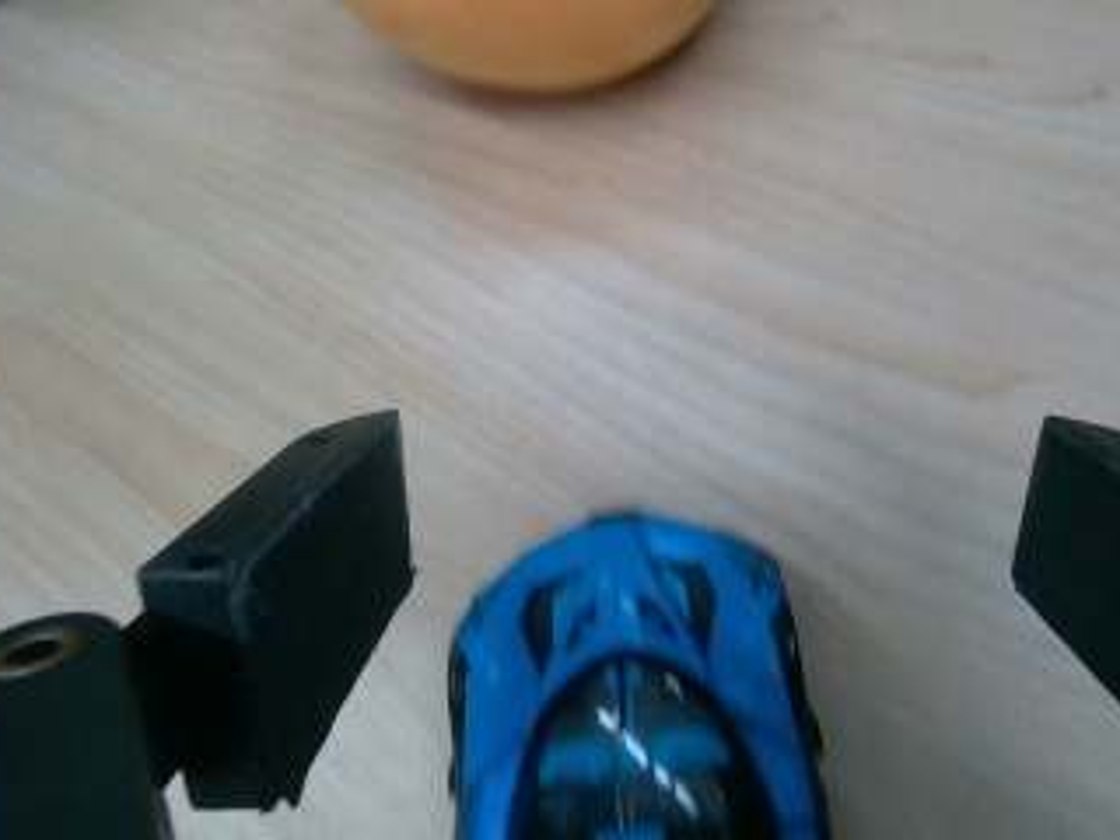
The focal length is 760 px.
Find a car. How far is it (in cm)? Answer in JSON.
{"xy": [638, 733], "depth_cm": 12.5}
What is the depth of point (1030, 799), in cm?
14.3
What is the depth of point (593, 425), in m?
0.19
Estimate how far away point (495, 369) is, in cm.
20.1
